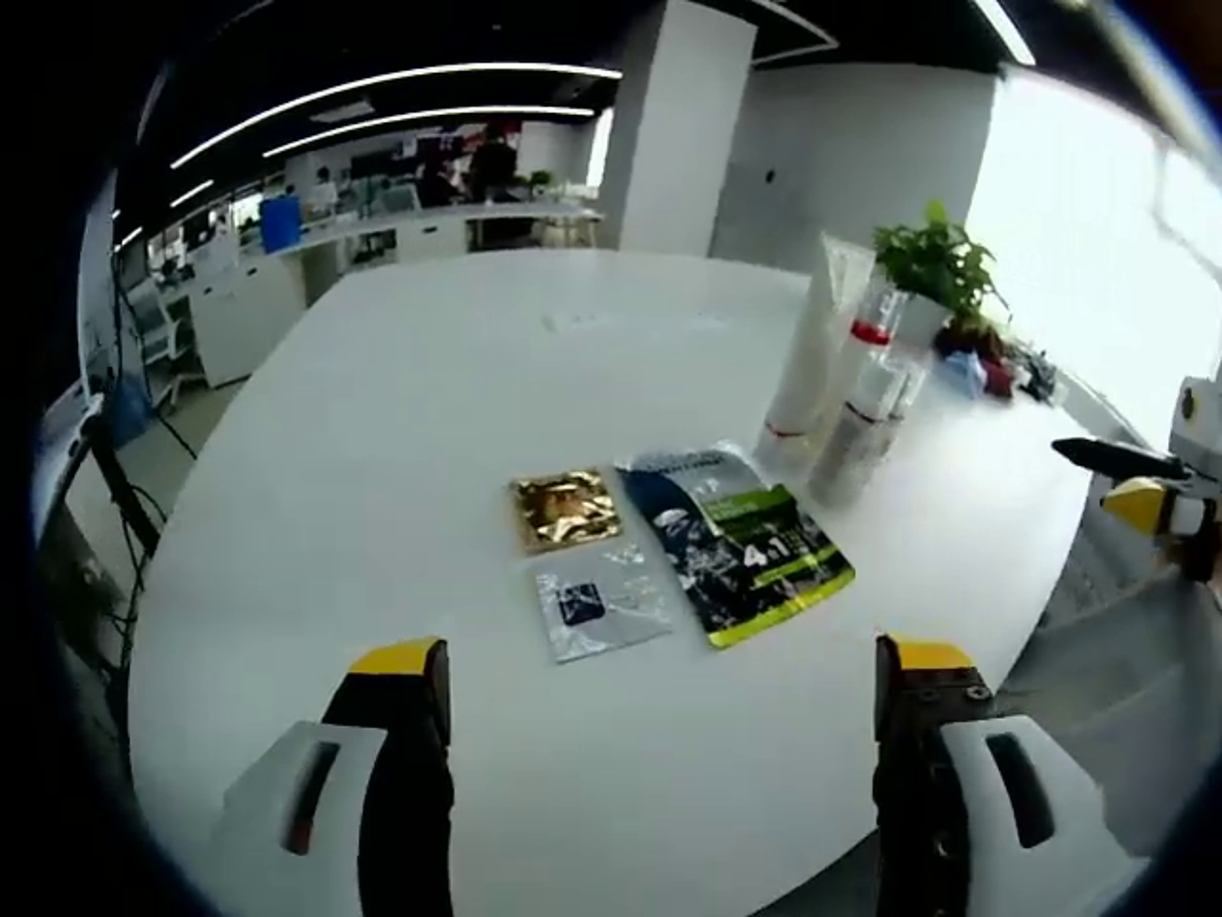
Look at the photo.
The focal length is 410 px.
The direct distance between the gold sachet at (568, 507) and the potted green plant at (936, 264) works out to 0.95 metres.
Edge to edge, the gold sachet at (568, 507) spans 0.06 metres.
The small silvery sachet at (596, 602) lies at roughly 0.20 metres from the camera.
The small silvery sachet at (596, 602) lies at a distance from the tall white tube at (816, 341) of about 0.22 metres.
